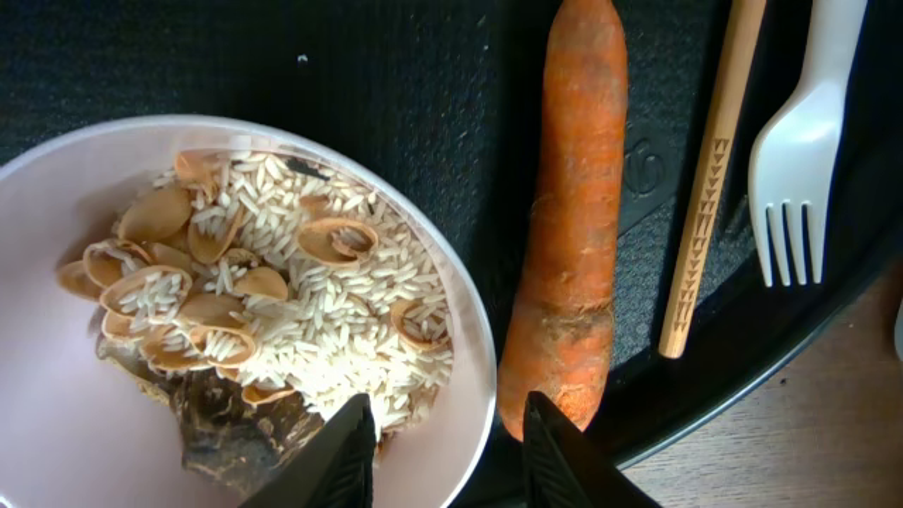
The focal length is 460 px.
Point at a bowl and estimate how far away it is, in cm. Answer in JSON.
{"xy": [43, 395], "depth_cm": 11.2}
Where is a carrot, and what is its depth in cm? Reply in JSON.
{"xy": [572, 240], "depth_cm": 11.8}
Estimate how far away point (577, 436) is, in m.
0.07
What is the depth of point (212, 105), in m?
0.12
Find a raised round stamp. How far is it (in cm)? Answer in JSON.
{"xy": [652, 168], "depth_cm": 13.7}
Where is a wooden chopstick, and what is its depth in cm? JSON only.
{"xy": [706, 185], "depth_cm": 13.4}
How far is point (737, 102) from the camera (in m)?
0.13
